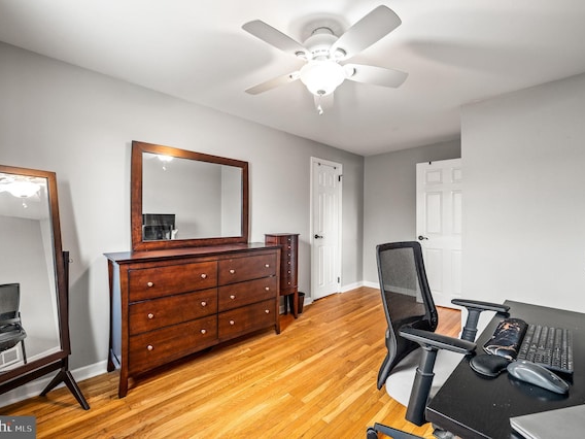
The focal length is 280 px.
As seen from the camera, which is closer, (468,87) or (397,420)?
(397,420)

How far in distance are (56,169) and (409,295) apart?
2553mm

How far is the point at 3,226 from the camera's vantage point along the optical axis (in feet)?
5.77

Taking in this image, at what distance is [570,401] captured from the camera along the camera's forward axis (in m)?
0.73

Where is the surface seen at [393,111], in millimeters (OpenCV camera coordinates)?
(1094, -1161, 3040)

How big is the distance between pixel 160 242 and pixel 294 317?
1.85 m

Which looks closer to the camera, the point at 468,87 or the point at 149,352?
the point at 149,352

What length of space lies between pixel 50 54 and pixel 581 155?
411cm

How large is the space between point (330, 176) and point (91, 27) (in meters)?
3.37

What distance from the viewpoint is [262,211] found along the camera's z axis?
350 centimetres

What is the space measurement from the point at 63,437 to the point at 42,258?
1076 mm

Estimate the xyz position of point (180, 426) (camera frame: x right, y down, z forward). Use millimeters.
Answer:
(-672, 1242, 1708)

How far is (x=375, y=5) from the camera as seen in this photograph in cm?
153

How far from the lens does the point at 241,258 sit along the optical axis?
2.69m

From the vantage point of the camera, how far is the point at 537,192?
2459mm

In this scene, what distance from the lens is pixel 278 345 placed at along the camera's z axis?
277 cm

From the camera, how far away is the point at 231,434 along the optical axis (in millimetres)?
1649

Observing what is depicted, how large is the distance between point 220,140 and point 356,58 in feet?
5.43

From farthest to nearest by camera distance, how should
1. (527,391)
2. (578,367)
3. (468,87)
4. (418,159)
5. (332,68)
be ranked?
(418,159), (468,87), (332,68), (578,367), (527,391)

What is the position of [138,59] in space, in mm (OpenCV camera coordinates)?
(-1122, -1168, 2071)

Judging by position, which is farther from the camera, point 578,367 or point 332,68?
point 332,68

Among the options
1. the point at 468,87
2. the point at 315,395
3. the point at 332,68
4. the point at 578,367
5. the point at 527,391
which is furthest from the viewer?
the point at 468,87

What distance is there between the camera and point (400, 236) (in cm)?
471
